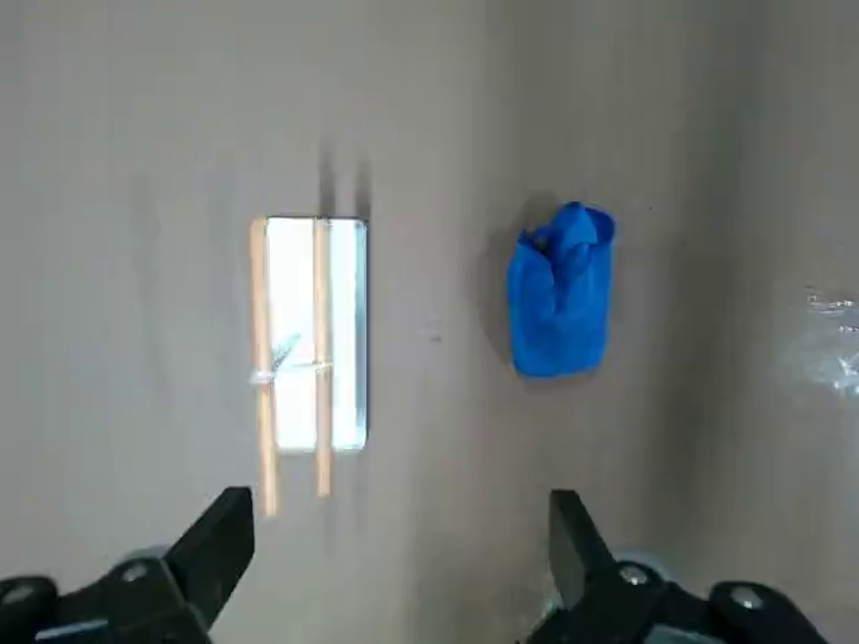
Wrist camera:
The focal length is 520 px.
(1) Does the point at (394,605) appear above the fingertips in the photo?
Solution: no
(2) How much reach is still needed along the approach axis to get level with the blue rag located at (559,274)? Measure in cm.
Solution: 36.1 centimeters
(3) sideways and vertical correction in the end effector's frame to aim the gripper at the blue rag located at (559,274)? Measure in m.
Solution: 0.125 meters right, 0.059 meters up
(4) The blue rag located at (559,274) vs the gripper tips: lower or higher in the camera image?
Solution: higher
